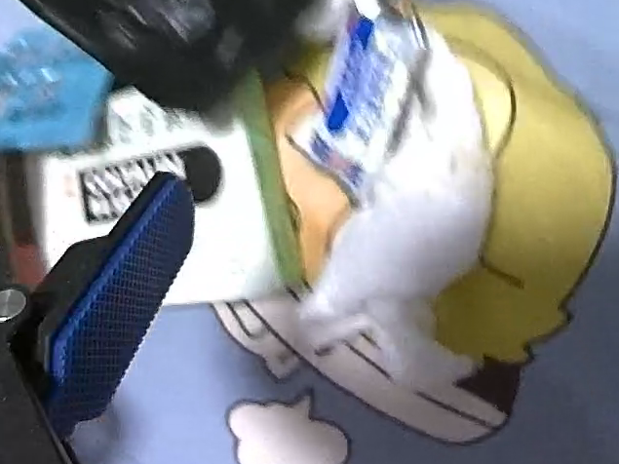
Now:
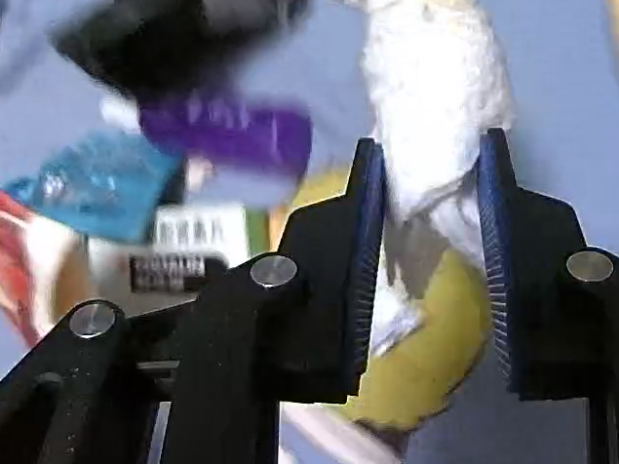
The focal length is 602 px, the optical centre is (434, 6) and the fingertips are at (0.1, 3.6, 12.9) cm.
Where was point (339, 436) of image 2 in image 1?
[412, 385]
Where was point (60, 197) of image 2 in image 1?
out of view
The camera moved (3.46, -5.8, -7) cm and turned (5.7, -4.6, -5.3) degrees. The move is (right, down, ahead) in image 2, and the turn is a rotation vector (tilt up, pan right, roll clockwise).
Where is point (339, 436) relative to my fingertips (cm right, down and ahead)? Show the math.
Match in image 1: (412, 385)
Lens distortion: too large to triangulate
Estimated depth ≈ 21.2 cm
Right of the camera ≈ -4.2 cm
Down from the camera ≈ 18.8 cm
From the fingertips = (right, down, depth) - fingertips = (-4.2, 18.8, 21.2) - (0.1, 3.6, 12.9) = (-4.3, 15.2, 8.3) cm
Between the fingers? no
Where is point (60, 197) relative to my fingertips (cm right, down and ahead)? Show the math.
Match in image 1: out of view, so can't triangulate
Estimated depth ≈ 26.2 cm
Right of the camera ≈ -19.8 cm
Down from the camera ≈ 10.1 cm
From the fingertips = (right, down, depth) - fingertips = (-19.8, 10.1, 26.2) - (0.1, 3.6, 12.9) = (-19.9, 6.5, 13.3) cm
Between the fingers? no
